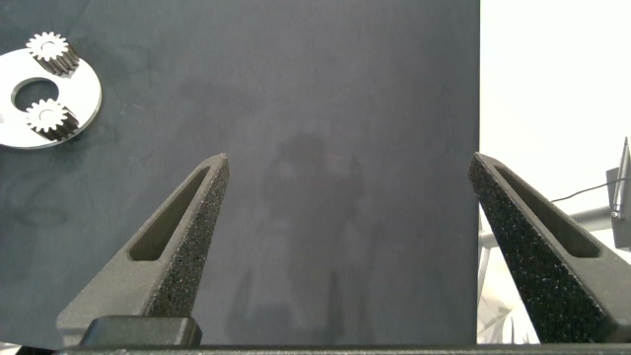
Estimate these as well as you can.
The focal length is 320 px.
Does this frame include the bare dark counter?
Yes
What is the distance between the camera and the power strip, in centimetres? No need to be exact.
Not in this picture
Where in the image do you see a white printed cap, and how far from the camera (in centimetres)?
Not in frame
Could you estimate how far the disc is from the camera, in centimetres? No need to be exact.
39
